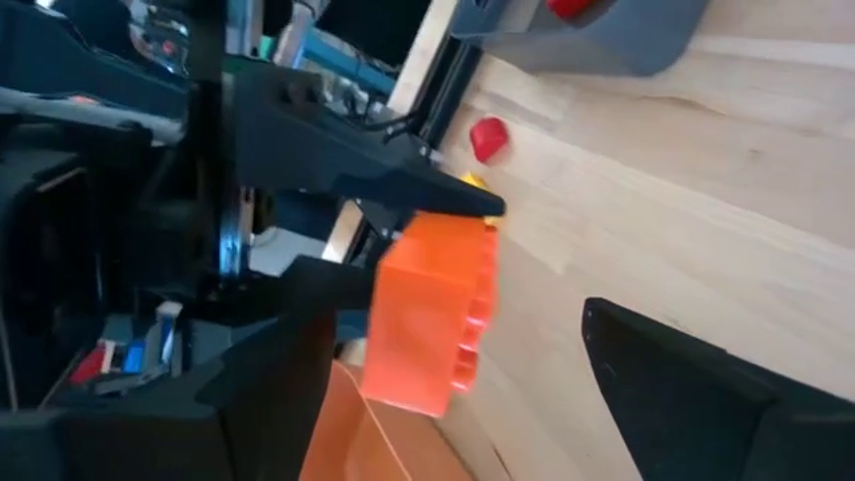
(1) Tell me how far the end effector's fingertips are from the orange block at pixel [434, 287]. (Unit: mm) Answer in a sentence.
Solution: The Euclidean distance from the gripper fingertips to the orange block at pixel [434, 287] is 19 mm.
